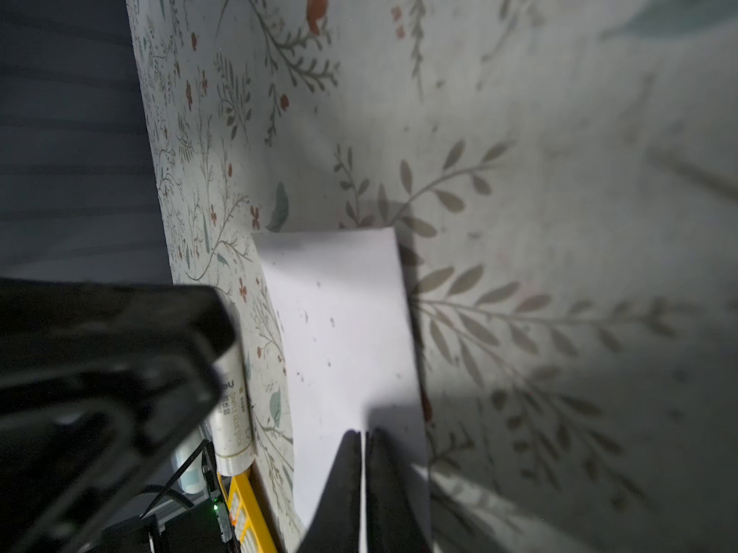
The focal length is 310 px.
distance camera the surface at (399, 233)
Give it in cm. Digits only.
7.4

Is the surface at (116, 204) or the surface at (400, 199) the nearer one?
surface at (400, 199)

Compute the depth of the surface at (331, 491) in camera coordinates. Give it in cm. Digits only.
6.9

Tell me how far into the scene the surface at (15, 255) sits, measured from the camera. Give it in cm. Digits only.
42.2

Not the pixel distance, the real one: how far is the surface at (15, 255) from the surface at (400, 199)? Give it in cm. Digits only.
60.8

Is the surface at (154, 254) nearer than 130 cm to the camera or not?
Yep

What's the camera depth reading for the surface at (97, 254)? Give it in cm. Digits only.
47.5

